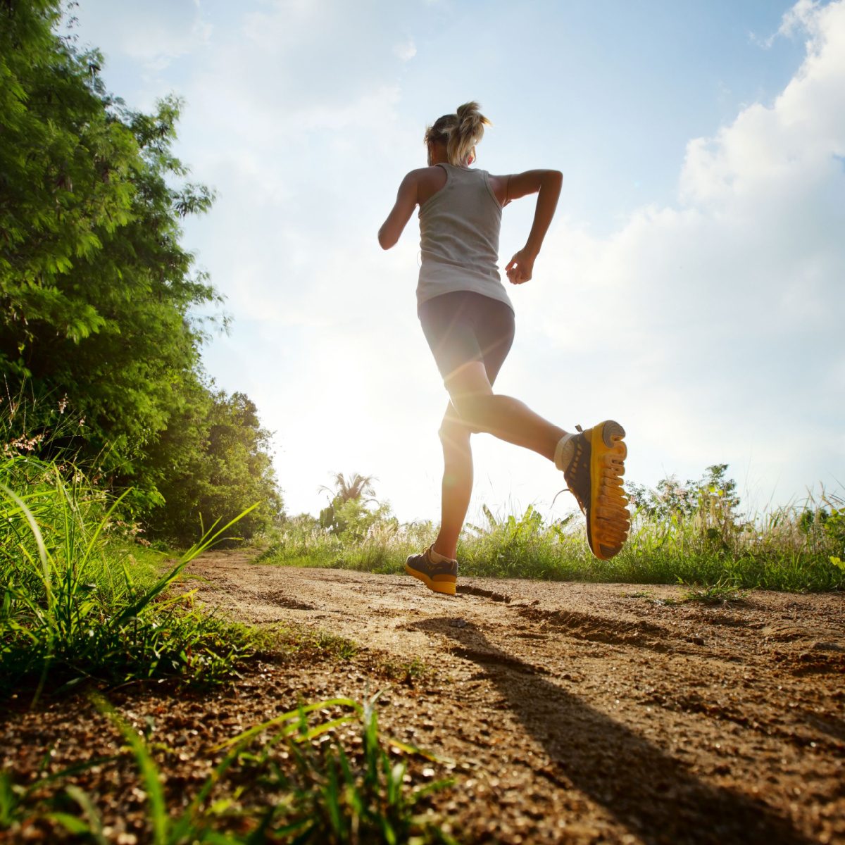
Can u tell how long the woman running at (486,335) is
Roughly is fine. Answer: 1.4 metres
